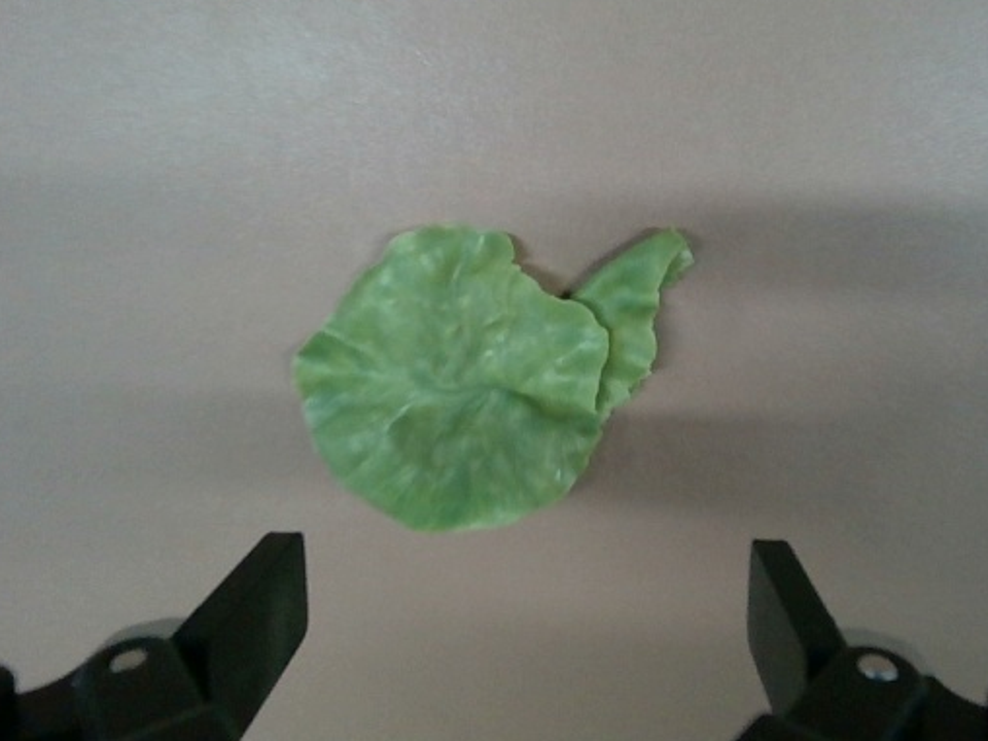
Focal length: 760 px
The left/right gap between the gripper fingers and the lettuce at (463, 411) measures 1.2 inches left.
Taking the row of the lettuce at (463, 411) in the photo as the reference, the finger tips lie below it.
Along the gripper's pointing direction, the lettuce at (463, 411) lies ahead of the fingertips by 4.2 inches.
